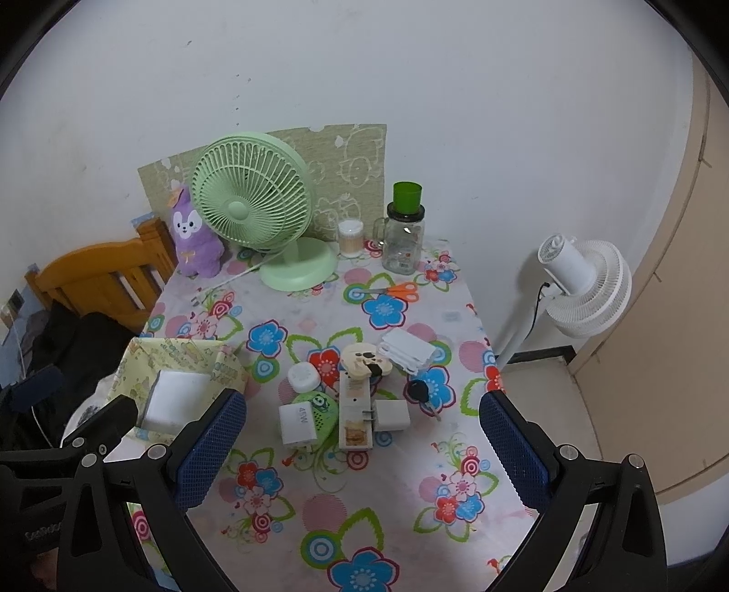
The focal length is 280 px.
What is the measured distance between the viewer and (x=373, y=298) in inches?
21.17

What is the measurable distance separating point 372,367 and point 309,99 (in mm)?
507

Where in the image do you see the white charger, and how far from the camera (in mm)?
(297, 425), 336 mm

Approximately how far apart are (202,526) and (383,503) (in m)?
0.257

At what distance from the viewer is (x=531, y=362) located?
1.236 meters

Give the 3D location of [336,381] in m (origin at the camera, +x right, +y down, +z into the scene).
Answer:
(-0.040, 0.107, 0.420)

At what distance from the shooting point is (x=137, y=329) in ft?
2.679

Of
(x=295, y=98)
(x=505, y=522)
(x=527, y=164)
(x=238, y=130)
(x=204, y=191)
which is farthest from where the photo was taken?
(x=527, y=164)

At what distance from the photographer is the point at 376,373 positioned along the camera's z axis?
39.9 cm

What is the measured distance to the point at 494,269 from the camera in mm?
769

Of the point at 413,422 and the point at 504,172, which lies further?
the point at 504,172

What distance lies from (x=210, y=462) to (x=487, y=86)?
0.681 m

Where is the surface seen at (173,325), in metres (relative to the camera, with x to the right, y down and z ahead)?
(-0.396, 0.030, 0.494)

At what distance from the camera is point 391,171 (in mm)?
552

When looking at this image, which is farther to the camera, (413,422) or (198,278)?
(198,278)

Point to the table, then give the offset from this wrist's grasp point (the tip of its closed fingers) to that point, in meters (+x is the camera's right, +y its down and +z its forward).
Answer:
(365, 510), offset (0.003, 0.214, 0.159)

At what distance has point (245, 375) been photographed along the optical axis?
1.336 feet

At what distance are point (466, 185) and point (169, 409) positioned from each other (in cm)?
75.6

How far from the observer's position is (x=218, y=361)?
12.94 inches
